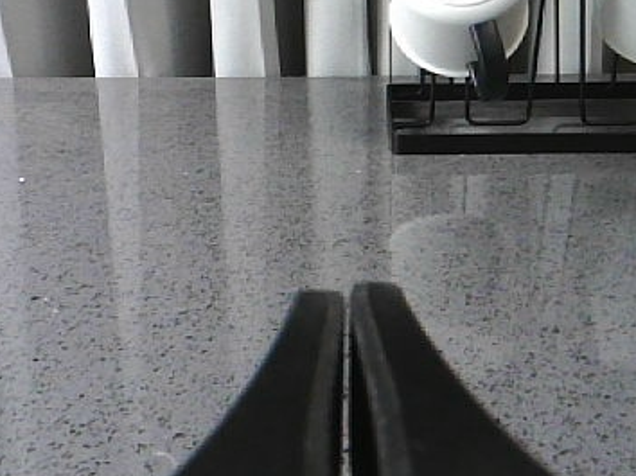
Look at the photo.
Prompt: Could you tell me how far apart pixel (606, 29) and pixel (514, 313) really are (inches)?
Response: 10 in

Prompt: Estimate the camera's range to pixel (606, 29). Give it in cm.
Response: 56 cm

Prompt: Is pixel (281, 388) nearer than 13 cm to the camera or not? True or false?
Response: true

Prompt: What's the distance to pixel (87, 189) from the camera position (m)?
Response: 0.53 m

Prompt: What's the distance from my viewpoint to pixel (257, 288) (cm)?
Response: 42 cm

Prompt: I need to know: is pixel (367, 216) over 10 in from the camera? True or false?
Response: true

